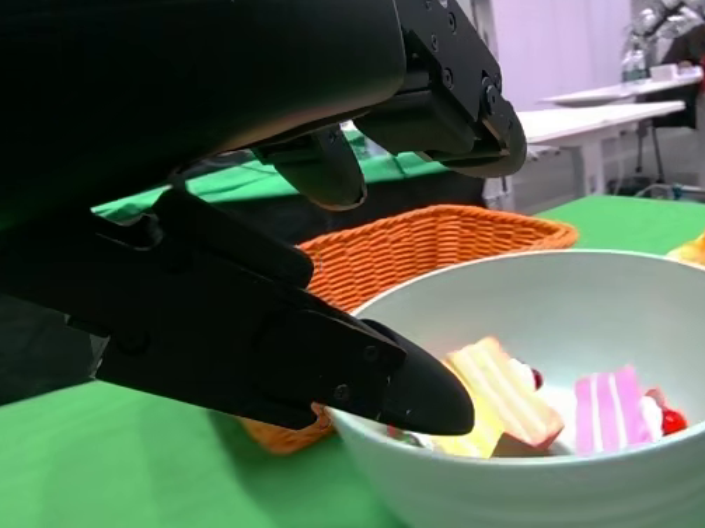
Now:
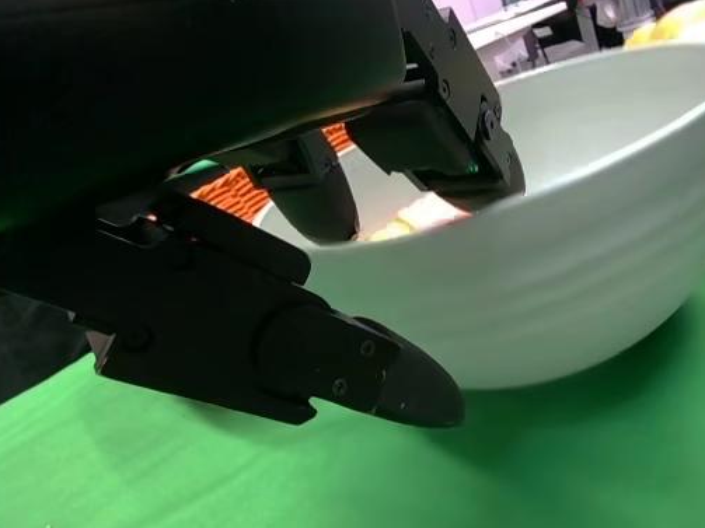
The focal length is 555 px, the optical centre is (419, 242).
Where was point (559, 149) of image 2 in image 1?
[614, 327]
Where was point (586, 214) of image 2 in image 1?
[588, 487]
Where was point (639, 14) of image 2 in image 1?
out of view
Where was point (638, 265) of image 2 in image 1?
out of view
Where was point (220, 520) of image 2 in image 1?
out of view
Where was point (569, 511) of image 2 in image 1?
out of view
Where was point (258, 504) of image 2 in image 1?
out of view
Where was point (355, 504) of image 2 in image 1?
out of view
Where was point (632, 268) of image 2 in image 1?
out of view
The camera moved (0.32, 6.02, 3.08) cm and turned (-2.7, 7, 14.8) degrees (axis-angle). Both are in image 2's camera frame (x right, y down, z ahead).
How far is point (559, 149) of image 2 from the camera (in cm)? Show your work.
In image 1: (614, 327)
Lens distortion: small
With the camera's turn undone = (614, 327) rotated by (2.7, -7, -14.8) degrees = (552, 256)
Shift in y = 256 − 149 = 107 px
Pixels from centre = 256 − 242 = 14 px
Depth = (focal length × move down − pixels from centre × move ahead) ÷ shift = (555 × 6.02 − 14 × 3.08) ÷ 107 = (3341.1 − 43.12) ÷ 107 = 3297.98 ÷ 107 = 30.8 cm
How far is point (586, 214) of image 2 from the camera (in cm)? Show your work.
In image 1: (588, 487)
Lens distortion: small
With the camera's turn undone = (588, 487) rotated by (2.7, -7, -14.8) degrees = (565, 409)
Shift in y = 409 − 214 = 195 px
Pixels from centre = 409 − 242 = 167 px
Depth = (focal length × move down − pixels from centre × move ahead) ÷ shift = (555 × 6.02 − 167 × 3.08) ÷ 195 = (3341.1 − 514.36) ÷ 195 = 2826.74 ÷ 195 = 14.5 cm
